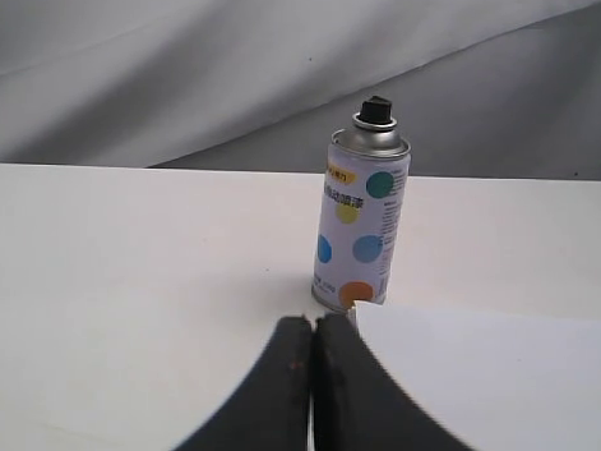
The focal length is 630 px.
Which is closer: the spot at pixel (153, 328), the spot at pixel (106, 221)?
The spot at pixel (153, 328).
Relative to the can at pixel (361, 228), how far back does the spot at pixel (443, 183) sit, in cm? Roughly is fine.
29 cm.
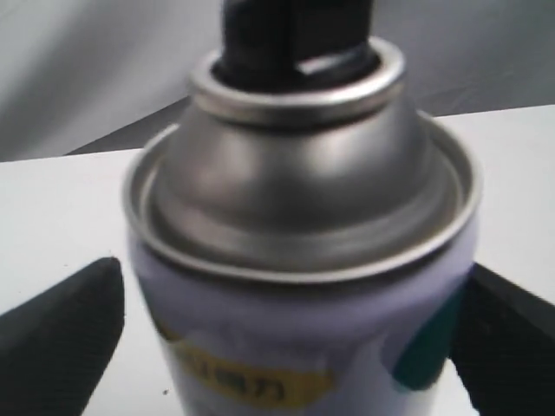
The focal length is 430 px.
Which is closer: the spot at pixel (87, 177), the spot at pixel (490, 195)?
The spot at pixel (490, 195).
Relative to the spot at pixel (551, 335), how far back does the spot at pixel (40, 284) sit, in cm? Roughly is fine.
15 cm.
